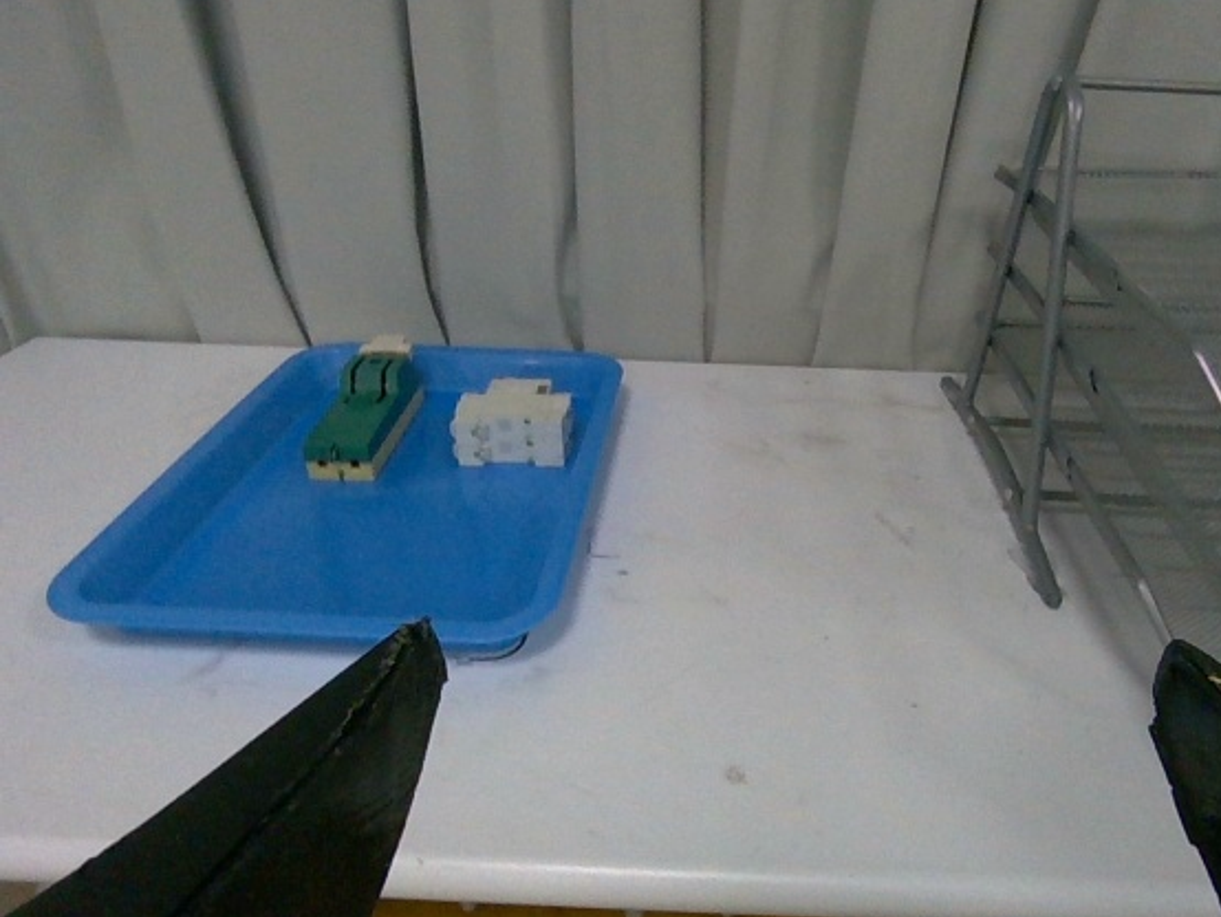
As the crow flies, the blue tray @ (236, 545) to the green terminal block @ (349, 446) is 92 mm.
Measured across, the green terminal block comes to 51 mm.
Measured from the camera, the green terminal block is 582 mm away.
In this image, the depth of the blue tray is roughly 532 mm.
